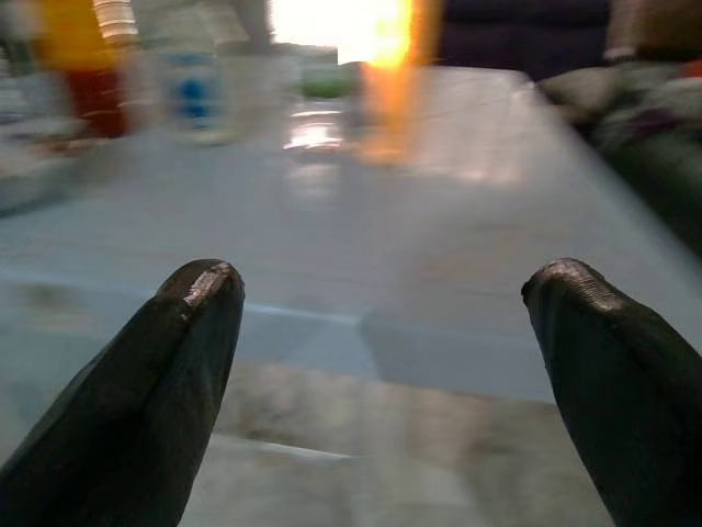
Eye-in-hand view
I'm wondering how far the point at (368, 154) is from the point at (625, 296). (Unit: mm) Around 315 millimetres.
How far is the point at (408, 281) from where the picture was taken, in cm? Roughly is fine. Its depth is about 23 centimetres.
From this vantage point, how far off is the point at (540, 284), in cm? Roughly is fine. Close to 9 centimetres.
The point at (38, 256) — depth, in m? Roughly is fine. The camera is 0.25 metres from the point at (38, 256).
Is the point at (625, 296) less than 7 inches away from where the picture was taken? yes
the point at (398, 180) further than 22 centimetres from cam yes
